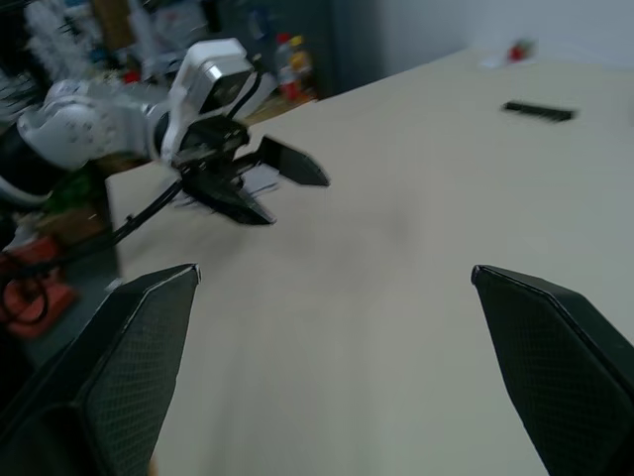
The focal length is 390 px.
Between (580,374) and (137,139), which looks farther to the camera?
(137,139)

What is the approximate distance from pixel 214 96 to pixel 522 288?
0.863 ft

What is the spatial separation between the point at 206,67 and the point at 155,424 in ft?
0.813

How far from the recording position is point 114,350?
0.061 m

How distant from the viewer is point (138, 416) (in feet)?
0.219

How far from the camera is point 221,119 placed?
323 mm

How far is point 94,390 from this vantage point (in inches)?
2.18

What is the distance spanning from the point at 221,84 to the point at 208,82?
1.1 cm

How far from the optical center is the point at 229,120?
0.332m

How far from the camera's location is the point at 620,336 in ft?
0.208

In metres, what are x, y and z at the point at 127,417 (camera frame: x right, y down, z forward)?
(-0.031, 0.030, 0.063)

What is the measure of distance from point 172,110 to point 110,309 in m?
0.271

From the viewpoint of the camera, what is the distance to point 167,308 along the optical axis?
0.082 metres

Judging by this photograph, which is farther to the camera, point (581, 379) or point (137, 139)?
point (137, 139)

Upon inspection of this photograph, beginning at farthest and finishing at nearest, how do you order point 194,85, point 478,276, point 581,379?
point 194,85, point 478,276, point 581,379

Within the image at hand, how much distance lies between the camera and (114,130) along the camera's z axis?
340 mm

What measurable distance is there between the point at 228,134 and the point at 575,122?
0.434 metres

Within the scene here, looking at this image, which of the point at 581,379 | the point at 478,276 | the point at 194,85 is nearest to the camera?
the point at 581,379

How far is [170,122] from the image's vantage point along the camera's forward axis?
30.9cm

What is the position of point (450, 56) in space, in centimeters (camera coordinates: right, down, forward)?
(28.9, -38.8, 83.1)

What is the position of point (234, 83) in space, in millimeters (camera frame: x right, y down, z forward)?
(-62, -113, 288)

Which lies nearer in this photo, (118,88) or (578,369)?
(578,369)

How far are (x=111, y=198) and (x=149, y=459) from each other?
0.609m
